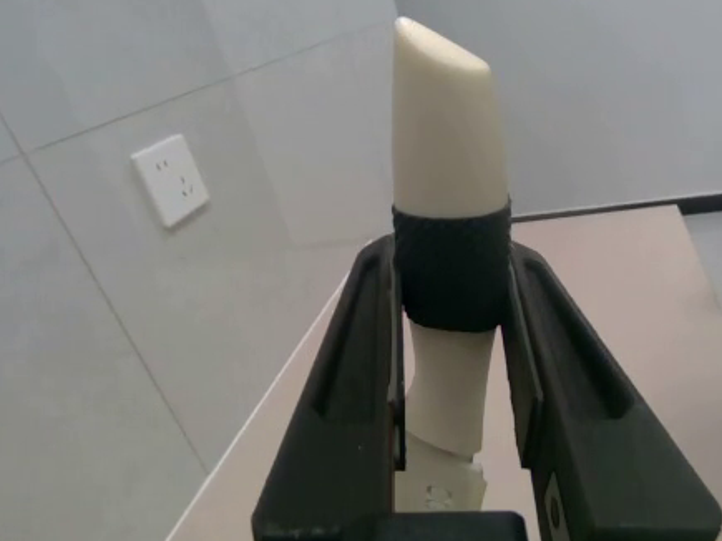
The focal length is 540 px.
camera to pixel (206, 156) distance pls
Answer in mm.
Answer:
around 693 millimeters
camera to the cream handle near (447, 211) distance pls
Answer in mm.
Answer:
around 98 millimeters
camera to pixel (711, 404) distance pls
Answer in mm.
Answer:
around 528 millimeters
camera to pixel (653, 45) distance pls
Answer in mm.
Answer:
around 1859 millimeters
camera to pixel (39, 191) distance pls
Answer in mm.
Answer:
around 487 millimeters
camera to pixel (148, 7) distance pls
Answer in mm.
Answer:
around 622 millimeters
